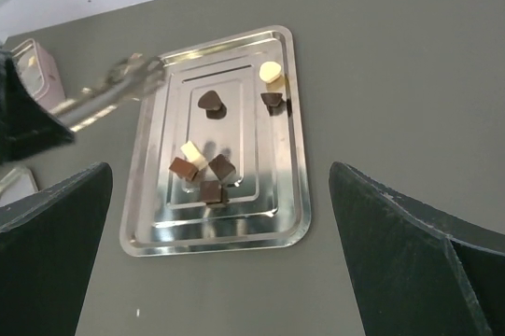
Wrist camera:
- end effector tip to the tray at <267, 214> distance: 0.317 m
